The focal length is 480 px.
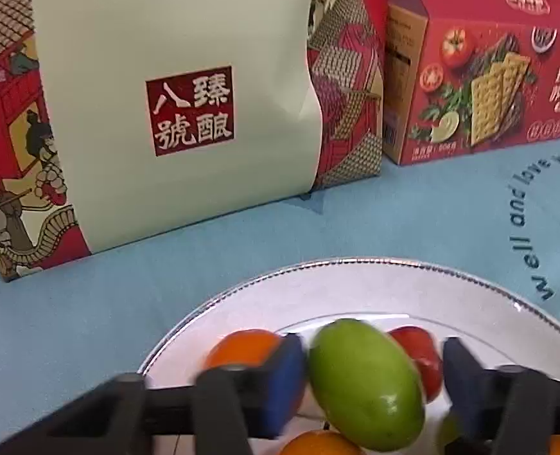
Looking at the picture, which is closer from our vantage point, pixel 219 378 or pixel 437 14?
pixel 219 378

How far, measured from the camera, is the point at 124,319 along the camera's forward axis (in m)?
0.227

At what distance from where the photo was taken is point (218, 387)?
0.094 m

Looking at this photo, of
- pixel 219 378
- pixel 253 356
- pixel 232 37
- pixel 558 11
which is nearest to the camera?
pixel 219 378

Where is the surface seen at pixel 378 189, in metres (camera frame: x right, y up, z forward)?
(0.065, 0.025, 0.309)

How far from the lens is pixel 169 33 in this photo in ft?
0.639

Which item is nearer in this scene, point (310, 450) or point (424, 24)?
point (310, 450)

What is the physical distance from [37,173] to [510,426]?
0.220 m

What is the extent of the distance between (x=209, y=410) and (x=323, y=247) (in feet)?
0.621

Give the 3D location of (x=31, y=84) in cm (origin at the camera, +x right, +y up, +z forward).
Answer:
(-11.3, 6.2, 18.5)

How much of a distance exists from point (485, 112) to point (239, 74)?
207 mm

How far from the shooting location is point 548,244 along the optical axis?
0.897 feet

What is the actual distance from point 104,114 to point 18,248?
92 mm

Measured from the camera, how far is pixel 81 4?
173mm

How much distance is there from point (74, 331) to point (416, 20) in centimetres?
26.5

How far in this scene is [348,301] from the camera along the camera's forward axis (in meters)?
0.219

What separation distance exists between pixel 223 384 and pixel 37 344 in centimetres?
16.1

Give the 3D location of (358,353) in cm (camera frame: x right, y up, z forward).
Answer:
(2.1, -3.5, 12.9)

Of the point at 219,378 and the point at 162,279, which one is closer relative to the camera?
the point at 219,378

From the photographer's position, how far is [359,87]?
0.271 metres

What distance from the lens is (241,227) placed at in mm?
279

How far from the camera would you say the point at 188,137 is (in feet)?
0.752

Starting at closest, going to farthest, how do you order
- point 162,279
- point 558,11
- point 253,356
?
point 253,356
point 162,279
point 558,11
